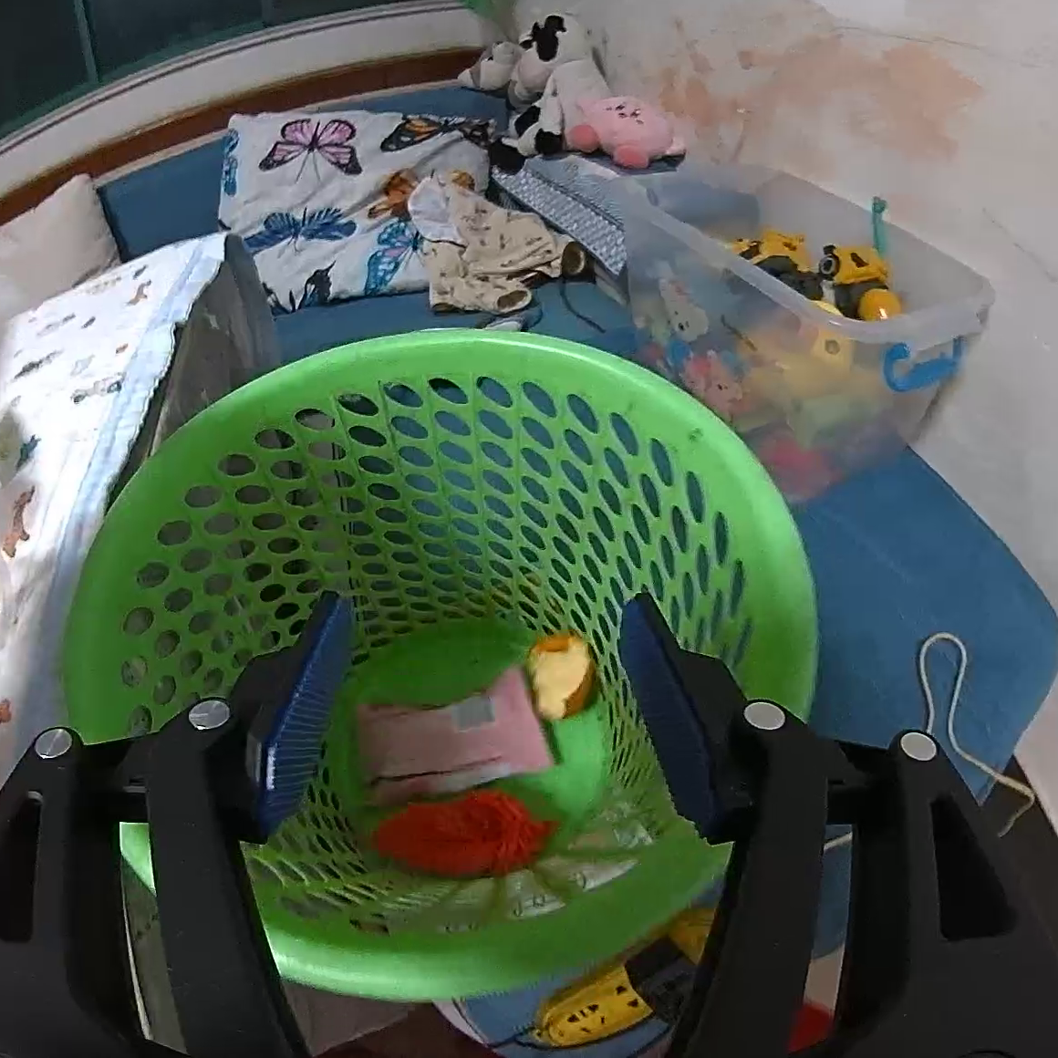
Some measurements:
closer: the red wad or the pink packet = red wad
closer: the basket or the orange peel = basket
the orange peel width across (mm) = 43
